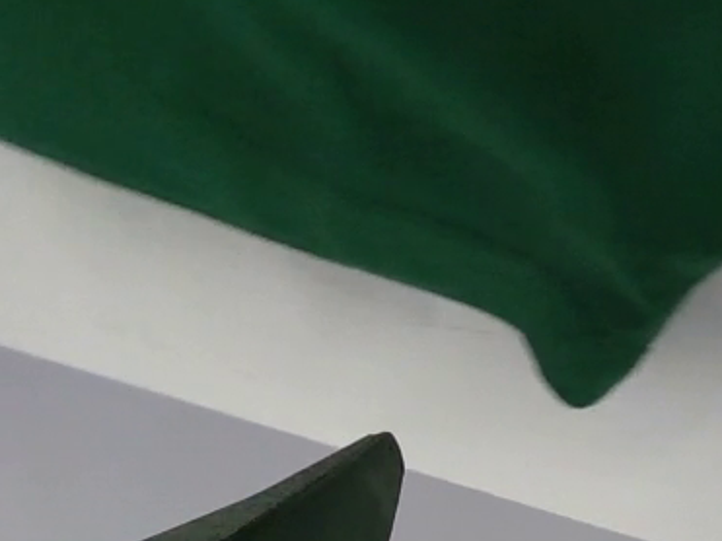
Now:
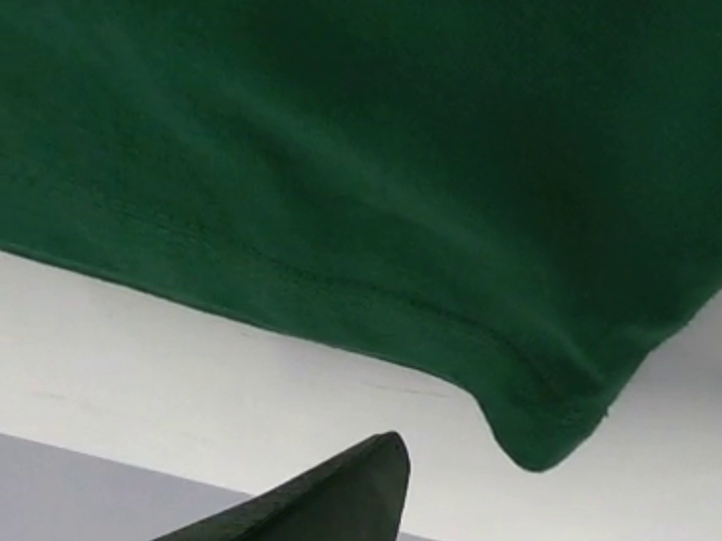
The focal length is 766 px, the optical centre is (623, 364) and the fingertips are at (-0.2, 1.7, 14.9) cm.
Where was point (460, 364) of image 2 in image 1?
[507, 297]
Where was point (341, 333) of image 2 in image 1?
[393, 264]
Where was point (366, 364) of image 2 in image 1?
[415, 298]
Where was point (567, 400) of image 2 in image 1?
[610, 334]
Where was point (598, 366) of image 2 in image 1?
[644, 296]
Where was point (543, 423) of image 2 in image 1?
[587, 357]
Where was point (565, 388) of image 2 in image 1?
[609, 321]
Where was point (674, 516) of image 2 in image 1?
[702, 468]
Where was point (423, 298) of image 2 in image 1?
[474, 227]
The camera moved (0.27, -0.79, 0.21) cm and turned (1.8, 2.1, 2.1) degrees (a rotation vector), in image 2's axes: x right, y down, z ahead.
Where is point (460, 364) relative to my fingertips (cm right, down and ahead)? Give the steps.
Match in image 1: (507, 297)
Lens distortion: small
Corrected for the turn = (507, 297) rotated by (-1.8, -2.1, -2.1) degrees = (476, 326)
Shift in y = 326 − 364 = -38 px
Pixels from centre = 326 − 364 = -38 px
Depth = (focal length × move down − pixels from centre × move ahead) ÷ shift = (766 × (-0.79) − (-38) × 0.21) ÷ (-38) = (-605.14 − (-7.98)) ÷ (-38) = -597.16 ÷ (-38) = 15.7 cm
Right of the camera = (x − centre x) × depth ÷ focal length = (460 − 623) × 15.7 ÷ 766 = -3.3 cm
Down from the camera = (y − centre y) × depth ÷ focal length = (364 − 364) × 15.7 ÷ 766 = 0.0 cm
Offset = (right, down, depth) − fingertips = (-3.3, 0.0, 15.7) − (-0.2, 1.7, 14.9) = (-3.1, -1.7, 0.8) cm
Between the fingers? no
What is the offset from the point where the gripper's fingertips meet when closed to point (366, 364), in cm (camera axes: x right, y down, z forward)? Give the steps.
Match in image 1: (415, 298)
Lens distortion: small
Corrected for the turn = (415, 298) rotated by (-1.8, -2.1, -2.1) degrees = (383, 330)
Shift in y = 330 − 364 = -34 px
Pixels from centre = 330 − 364 = -34 px
Depth = (focal length × move down − pixels from centre × move ahead) ÷ shift = (766 × (-0.79) − (-34) × 0.21) ÷ (-34) = (-605.14 − (-7.14)) ÷ (-34) = -598 ÷ (-34) = 17.6 cm
Right of the camera = (x − centre x) × depth ÷ focal length = (366 − 623) × 17.6 ÷ 766 = -5.9 cm
Down from the camera = (y − centre y) × depth ÷ focal length = (364 − 364) × 17.6 ÷ 766 = 0.0 cm
Offset = (right, down, depth) − fingertips = (-5.9, 0.0, 17.6) − (-0.2, 1.7, 14.9) = (-5.7, -1.7, 2.7) cm
Between the fingers? no
